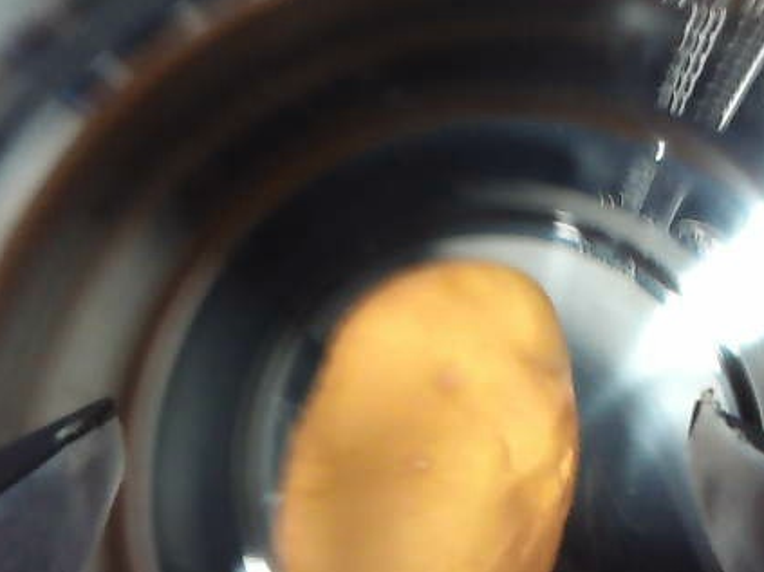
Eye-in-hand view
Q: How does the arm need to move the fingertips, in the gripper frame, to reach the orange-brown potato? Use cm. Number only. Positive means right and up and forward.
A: [0.4, -1.3, 1.1]
